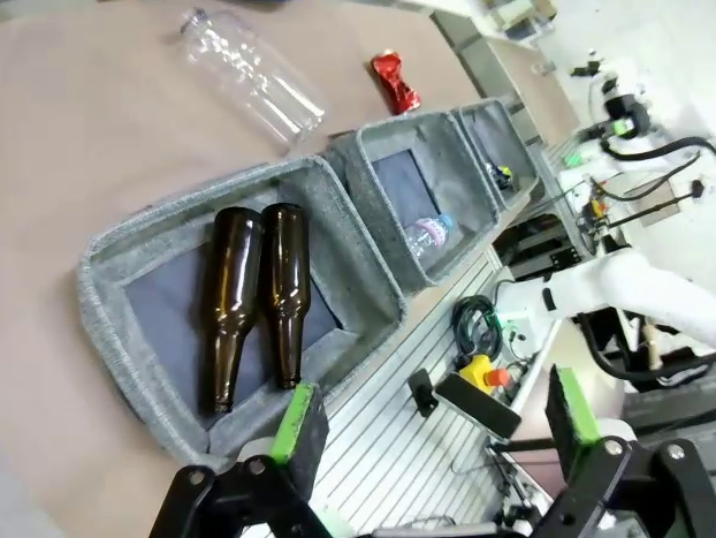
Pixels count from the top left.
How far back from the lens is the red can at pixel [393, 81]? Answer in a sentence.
In camera coordinates, the red can at pixel [393, 81] has a depth of 70.7 cm.
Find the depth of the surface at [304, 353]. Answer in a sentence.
The picture puts the surface at [304, 353] at a depth of 46.0 cm.
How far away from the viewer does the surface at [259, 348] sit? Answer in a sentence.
The range from the camera to the surface at [259, 348] is 42.6 cm.
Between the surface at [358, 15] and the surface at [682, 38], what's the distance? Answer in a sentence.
The straight-line distance between the surface at [358, 15] and the surface at [682, 38] is 279.4 cm.
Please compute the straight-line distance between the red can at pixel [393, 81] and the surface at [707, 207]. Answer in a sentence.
The red can at pixel [393, 81] and the surface at [707, 207] are 305.1 cm apart.
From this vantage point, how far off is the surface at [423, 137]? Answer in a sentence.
The camera is separated from the surface at [423, 137] by 71.2 cm.
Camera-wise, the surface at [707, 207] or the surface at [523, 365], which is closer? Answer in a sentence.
For the surface at [707, 207] versus the surface at [523, 365], closer to the camera is the surface at [523, 365].
